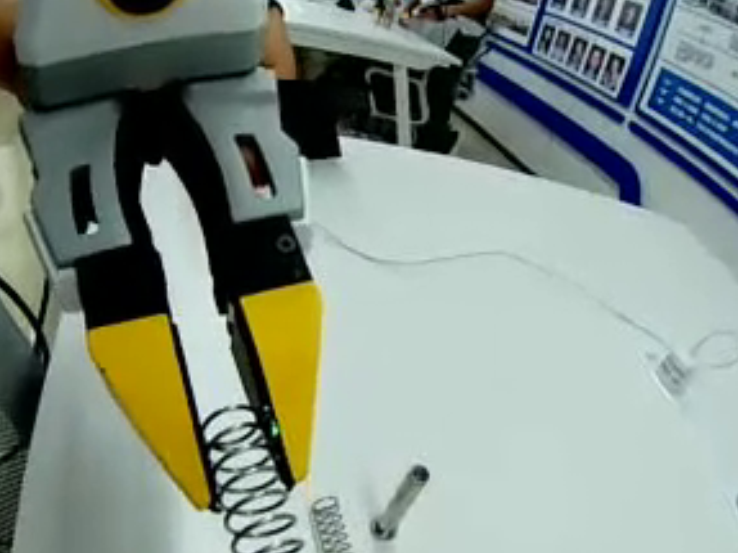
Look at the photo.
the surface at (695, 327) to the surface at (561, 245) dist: 0.23 m.
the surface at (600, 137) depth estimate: 2.96 m.
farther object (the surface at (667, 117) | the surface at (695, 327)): The surface at (667, 117).
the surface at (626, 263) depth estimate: 0.77 m.
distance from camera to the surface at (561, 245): 0.74 m.
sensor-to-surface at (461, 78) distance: 2.76 m.
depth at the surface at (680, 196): 2.39 m.
